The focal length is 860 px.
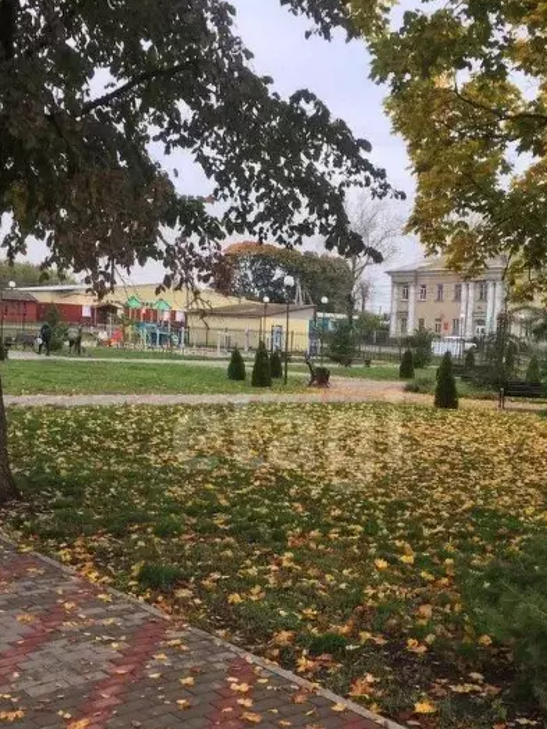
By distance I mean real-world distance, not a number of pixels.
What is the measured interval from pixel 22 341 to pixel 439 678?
3772 centimetres

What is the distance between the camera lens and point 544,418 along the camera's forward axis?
4.24 m

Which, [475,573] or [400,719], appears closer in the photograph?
[400,719]

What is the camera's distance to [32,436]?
12.1 metres

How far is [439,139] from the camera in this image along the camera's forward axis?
9.76 metres

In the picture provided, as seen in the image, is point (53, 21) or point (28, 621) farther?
point (53, 21)

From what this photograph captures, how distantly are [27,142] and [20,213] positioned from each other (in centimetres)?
235

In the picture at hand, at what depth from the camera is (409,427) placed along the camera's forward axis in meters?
15.6

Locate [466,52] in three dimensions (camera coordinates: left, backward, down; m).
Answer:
(-2.09, -9.49, -3.36)

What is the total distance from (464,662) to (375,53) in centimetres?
746

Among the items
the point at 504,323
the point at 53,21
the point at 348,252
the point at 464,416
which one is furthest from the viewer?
the point at 504,323

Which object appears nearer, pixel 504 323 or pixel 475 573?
pixel 475 573

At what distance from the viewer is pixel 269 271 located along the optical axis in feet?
231

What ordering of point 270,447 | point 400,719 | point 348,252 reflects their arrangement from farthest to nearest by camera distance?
1. point 270,447
2. point 348,252
3. point 400,719

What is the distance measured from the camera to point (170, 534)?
7.05 metres

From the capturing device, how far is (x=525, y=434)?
1522 cm

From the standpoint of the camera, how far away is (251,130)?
7.45 m

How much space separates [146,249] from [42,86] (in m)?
1.38

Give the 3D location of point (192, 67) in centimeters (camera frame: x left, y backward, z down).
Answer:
(67, -740, -248)

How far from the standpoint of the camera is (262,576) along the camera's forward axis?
598 centimetres

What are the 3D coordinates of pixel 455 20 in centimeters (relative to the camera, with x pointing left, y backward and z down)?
(-196, -947, -369)

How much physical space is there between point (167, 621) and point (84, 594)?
0.74m

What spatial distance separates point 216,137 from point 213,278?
153 centimetres
